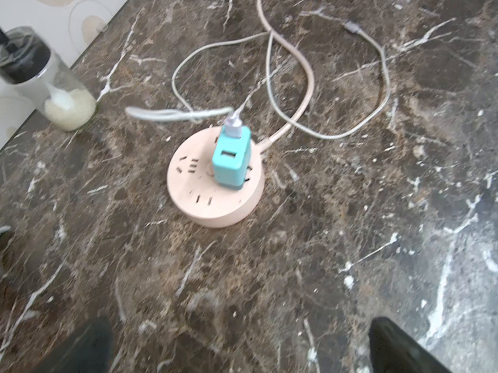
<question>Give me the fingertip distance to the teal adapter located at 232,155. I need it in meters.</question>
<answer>That's about 0.144 m.</answer>
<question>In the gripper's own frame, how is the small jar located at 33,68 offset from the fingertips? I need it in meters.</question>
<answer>Go 0.233 m left, 0.054 m up and 0.262 m forward.</answer>
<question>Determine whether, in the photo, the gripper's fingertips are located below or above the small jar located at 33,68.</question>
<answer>The gripper's fingertips appear below the small jar located at 33,68 in the photo.</answer>
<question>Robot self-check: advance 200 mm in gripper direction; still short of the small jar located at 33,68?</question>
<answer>Yes</answer>
